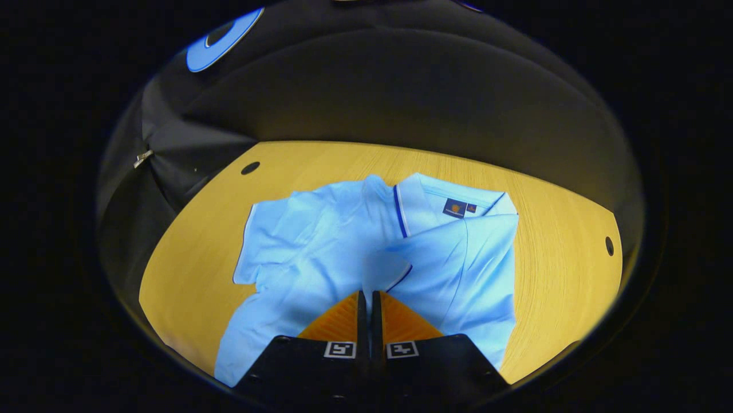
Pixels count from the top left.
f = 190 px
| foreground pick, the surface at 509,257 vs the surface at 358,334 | surface at 358,334 |
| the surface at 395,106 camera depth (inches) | 8.8 |
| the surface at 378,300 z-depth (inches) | 4.7 |
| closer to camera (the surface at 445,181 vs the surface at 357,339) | surface at 357,339 |
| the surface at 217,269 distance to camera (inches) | 6.6 |
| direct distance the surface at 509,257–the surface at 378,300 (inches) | 5.8 |
